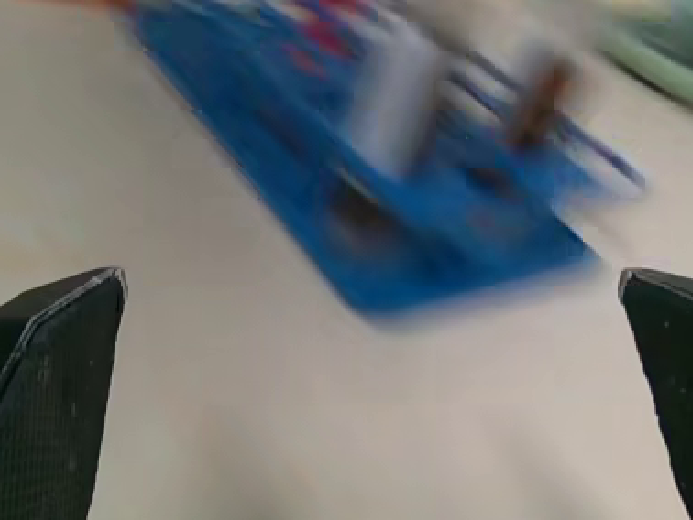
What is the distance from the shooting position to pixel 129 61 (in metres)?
0.342

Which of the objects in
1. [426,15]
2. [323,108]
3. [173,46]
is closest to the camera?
[426,15]

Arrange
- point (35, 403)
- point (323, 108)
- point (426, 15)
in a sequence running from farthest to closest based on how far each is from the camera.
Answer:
point (323, 108), point (426, 15), point (35, 403)

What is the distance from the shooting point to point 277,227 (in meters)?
0.272

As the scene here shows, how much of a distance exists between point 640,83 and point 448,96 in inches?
16.06

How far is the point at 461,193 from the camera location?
0.257 m

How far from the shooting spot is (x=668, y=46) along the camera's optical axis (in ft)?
1.861

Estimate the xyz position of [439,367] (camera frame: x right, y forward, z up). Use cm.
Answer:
(2.9, 23.4, -3.4)

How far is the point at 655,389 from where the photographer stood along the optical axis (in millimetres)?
98

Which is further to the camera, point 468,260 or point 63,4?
point 63,4

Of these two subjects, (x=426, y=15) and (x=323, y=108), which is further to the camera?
(x=323, y=108)

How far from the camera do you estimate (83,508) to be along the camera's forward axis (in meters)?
0.083

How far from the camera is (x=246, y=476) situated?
7.01 inches

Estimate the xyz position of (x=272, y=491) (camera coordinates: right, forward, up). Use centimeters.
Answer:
(-1.8, 17.7, -5.7)

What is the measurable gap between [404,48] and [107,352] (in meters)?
0.161

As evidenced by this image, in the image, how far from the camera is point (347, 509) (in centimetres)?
17.9

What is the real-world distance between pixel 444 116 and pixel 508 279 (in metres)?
0.079

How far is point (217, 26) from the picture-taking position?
0.302 metres

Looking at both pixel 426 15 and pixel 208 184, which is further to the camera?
pixel 208 184

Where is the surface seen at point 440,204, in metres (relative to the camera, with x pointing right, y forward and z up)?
(0.032, 0.248, 0.019)

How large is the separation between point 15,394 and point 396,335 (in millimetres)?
182

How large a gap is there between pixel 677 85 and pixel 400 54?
0.410 m

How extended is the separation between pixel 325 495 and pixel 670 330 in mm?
111
